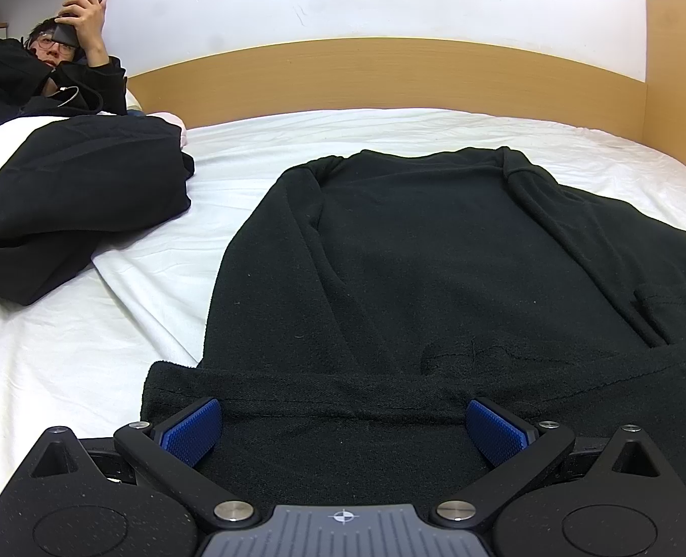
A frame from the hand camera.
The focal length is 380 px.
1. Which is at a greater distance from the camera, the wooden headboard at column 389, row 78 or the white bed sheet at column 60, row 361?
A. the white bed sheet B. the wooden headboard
B.
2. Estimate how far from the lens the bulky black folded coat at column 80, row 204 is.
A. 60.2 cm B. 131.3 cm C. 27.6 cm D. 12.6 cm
C.
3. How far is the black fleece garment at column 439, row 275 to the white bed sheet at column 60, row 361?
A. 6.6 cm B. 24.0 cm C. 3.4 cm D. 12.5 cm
B.
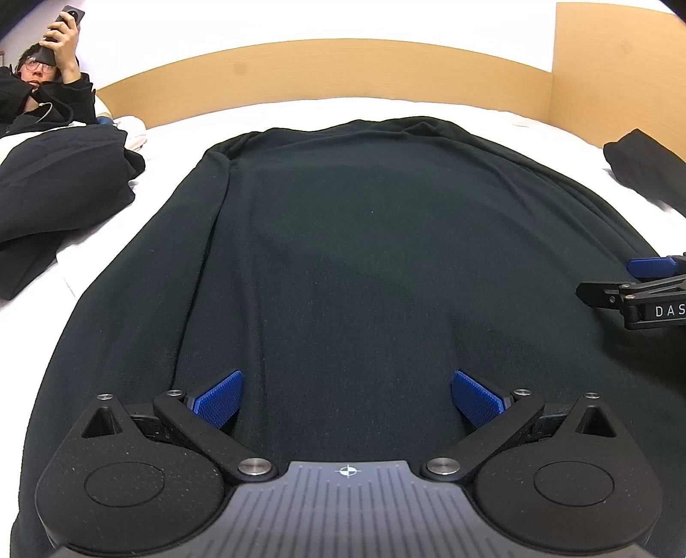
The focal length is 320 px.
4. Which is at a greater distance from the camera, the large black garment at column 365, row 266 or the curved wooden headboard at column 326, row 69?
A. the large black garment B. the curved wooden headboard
B.
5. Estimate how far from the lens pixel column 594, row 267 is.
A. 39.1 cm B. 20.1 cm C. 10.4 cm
B.
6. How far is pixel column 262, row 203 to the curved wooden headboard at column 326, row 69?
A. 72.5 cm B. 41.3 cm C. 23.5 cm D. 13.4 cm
A.
